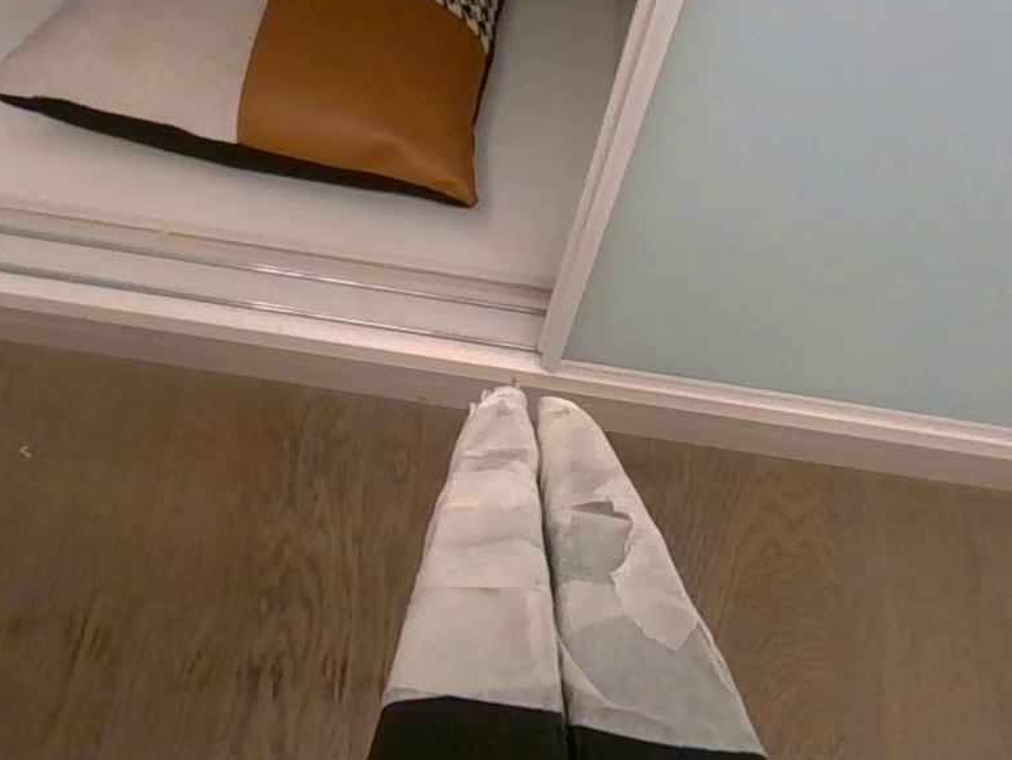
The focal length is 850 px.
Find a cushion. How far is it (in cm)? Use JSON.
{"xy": [304, 83], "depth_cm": 72.3}
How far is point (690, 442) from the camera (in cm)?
82.4
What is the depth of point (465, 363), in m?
0.760
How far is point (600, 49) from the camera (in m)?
0.931
